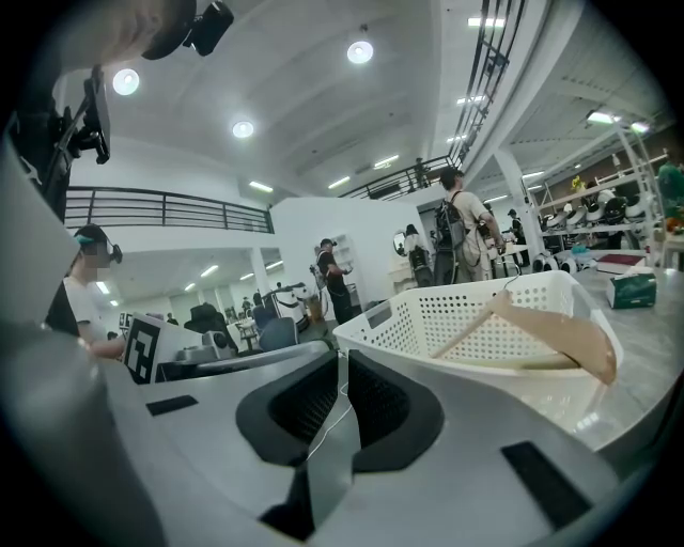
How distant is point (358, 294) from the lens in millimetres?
3499

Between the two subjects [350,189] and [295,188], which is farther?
[350,189]

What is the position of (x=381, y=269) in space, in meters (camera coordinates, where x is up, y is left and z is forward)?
(0.037, -0.880, 3.609)

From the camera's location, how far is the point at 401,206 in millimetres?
3397

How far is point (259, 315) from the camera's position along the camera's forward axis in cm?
275.1

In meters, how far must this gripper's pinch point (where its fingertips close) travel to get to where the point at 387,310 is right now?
0.285

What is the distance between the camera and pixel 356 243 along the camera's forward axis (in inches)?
147.89

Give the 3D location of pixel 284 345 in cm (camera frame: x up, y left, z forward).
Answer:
(-57.4, 44.4, 114.5)

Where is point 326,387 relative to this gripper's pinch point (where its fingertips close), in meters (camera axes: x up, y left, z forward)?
(-0.045, 0.006, 0.012)

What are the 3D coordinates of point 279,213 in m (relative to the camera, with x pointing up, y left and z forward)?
(1.780, 1.916, 4.590)

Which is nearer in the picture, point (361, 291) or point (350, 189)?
point (361, 291)

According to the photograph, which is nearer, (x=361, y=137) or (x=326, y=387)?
(x=326, y=387)

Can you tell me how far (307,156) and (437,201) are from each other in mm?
5160

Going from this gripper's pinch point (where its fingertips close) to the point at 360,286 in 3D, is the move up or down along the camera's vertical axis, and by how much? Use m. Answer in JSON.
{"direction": "down", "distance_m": 0.307}

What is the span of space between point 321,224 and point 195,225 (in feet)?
9.850

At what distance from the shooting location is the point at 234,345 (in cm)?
163.7

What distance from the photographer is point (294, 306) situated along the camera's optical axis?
11.695ft

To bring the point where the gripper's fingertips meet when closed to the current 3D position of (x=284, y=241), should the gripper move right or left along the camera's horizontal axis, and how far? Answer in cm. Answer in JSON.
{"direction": "left", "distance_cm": 171.4}

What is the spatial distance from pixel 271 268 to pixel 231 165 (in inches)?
158.60

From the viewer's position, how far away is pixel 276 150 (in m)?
4.791

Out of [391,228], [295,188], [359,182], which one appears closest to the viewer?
[391,228]

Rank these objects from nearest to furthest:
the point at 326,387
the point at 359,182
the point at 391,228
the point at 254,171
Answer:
the point at 326,387 → the point at 391,228 → the point at 254,171 → the point at 359,182

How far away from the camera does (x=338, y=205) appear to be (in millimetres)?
3837

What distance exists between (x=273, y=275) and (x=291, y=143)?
16.520 ft

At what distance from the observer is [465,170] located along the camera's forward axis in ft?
10.020

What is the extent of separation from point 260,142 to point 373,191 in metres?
4.237

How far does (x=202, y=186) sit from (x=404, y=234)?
201.22 inches
